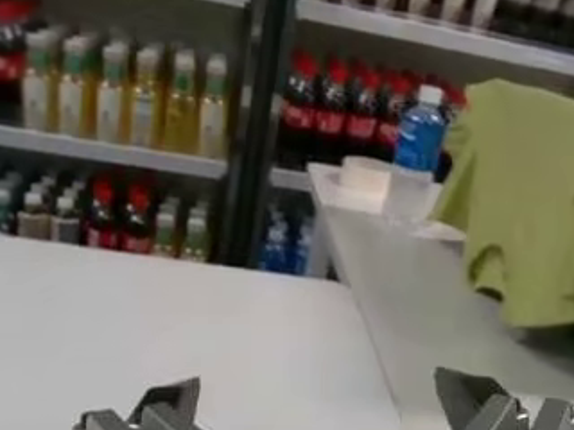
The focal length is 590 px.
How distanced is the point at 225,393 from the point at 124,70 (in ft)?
3.261

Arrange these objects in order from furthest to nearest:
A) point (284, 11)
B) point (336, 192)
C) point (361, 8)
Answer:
point (361, 8)
point (284, 11)
point (336, 192)

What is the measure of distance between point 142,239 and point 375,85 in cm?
62.7

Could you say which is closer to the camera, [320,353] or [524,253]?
[320,353]

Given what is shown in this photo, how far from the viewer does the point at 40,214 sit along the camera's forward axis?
1.303 metres

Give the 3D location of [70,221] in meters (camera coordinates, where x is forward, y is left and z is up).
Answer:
(1.312, 0.475, -0.016)

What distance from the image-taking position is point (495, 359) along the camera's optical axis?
21.07 inches

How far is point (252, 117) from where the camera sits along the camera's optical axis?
1.194 m

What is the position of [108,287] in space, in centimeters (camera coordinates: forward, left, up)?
(53.1, 16.0, -6.6)

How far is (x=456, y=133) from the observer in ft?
2.654

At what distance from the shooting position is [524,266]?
1.797 feet

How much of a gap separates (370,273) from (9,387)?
0.418 m

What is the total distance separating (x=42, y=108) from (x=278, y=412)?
1.046 metres

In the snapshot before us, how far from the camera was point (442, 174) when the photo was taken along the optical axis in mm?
1367

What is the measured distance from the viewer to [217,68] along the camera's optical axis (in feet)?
4.180

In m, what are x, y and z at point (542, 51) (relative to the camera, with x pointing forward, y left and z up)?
(1.284, -0.559, 0.357)

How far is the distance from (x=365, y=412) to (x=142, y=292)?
0.752 feet

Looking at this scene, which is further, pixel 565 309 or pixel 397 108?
pixel 397 108

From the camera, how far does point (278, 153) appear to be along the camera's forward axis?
51.80 inches

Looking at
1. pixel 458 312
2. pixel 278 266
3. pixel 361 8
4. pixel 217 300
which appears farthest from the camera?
pixel 278 266

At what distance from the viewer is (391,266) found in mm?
721

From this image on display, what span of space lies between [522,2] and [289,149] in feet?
1.983

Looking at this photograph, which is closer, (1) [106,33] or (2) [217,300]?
(2) [217,300]
